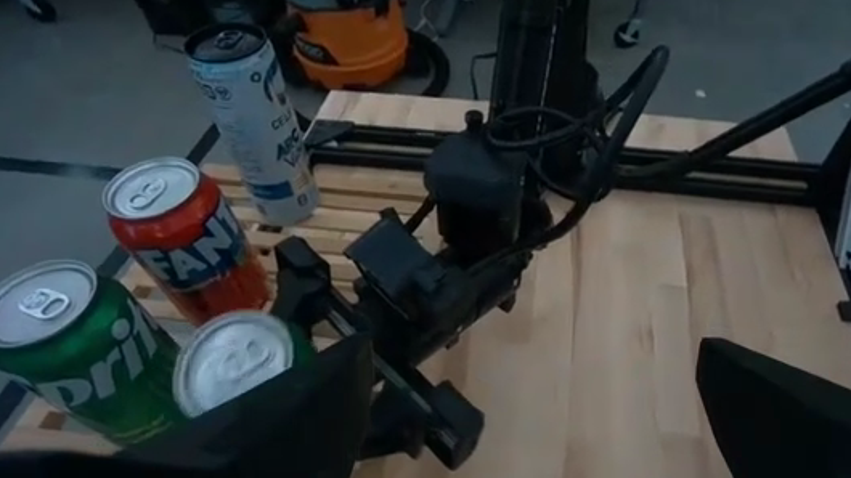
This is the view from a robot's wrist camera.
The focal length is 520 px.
**So how long's the slim can at pixel (235, 68)?**
It's 15.7 centimeters long.

**I'd like to know the width of the slim can at pixel (235, 68).**
It's about 5.3 centimeters across.

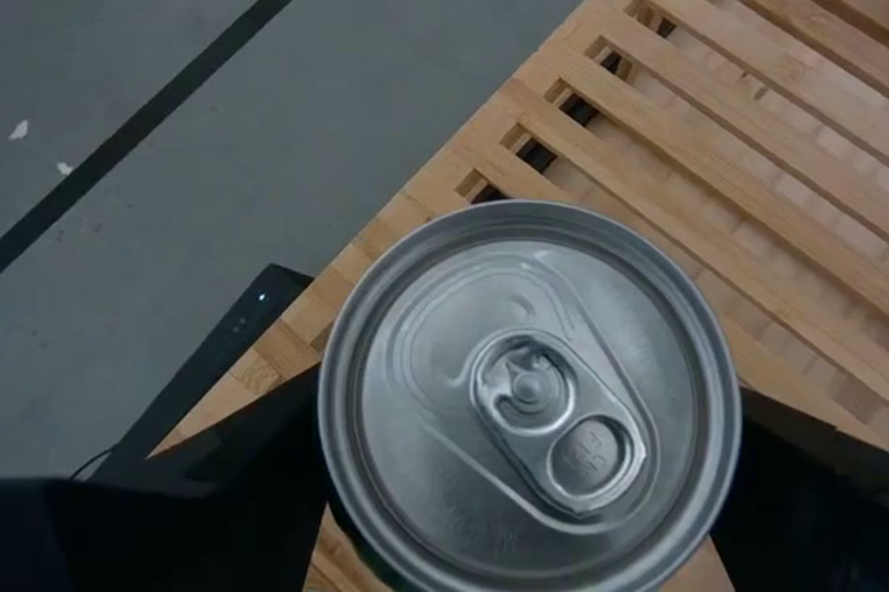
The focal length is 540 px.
**So how long's the silver pull-tab lid at pixel (558, 421)?**
It's 2.6 centimeters long.

**I'd like to know the width of the silver pull-tab lid at pixel (558, 421).**
It's about 1.6 centimeters across.

